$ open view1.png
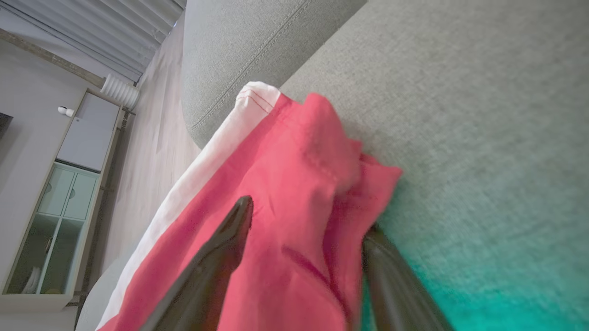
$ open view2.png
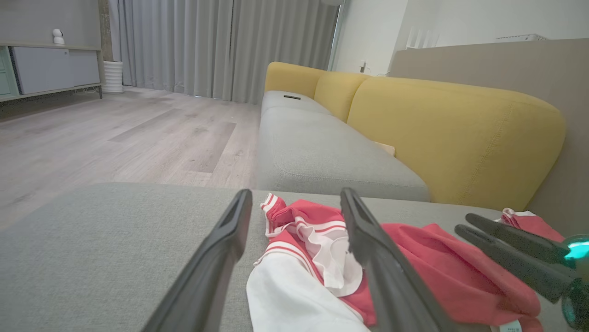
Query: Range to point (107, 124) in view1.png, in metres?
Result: 2.18
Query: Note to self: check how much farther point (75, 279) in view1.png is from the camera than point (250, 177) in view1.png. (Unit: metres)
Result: 1.31
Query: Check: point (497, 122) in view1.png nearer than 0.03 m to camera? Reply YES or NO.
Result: NO
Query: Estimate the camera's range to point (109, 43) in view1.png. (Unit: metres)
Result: 2.80
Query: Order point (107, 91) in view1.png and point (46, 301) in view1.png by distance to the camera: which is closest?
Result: point (46, 301) in view1.png
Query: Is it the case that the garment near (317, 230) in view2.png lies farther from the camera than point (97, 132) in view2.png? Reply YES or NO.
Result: NO
